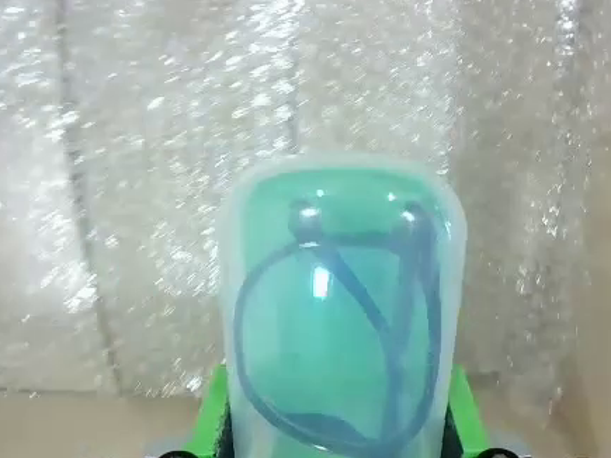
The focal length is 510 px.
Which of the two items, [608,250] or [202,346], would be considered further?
[202,346]

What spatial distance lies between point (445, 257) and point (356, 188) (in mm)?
26

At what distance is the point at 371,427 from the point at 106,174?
0.152 metres

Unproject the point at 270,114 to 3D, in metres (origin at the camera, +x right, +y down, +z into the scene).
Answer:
(-0.014, -0.045, 0.197)

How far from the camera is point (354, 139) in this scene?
0.656 ft

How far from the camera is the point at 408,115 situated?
0.642 feet

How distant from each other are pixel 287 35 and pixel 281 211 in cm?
10.2

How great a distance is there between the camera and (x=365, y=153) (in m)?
0.201

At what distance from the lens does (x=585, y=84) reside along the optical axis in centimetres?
17.6

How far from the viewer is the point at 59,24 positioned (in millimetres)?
183

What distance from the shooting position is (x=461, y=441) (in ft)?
0.351

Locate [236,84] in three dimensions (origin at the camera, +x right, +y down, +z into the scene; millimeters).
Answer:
(-27, -57, 194)

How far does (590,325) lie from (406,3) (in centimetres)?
15.1

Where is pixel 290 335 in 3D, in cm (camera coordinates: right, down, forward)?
(-0.4, 2.4, 11.4)

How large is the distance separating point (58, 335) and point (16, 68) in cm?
12.7

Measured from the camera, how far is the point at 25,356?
230 millimetres

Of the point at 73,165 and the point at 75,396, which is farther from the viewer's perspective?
the point at 75,396

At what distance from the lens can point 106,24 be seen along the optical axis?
0.604 feet

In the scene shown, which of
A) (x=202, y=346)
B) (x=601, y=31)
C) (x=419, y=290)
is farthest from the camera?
(x=202, y=346)

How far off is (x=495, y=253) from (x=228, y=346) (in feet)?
0.439

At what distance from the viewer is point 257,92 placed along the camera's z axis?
0.195 meters

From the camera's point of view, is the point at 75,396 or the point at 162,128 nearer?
the point at 162,128

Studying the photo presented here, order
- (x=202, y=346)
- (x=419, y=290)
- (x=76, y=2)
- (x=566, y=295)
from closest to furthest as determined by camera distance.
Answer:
(x=419, y=290)
(x=76, y=2)
(x=566, y=295)
(x=202, y=346)
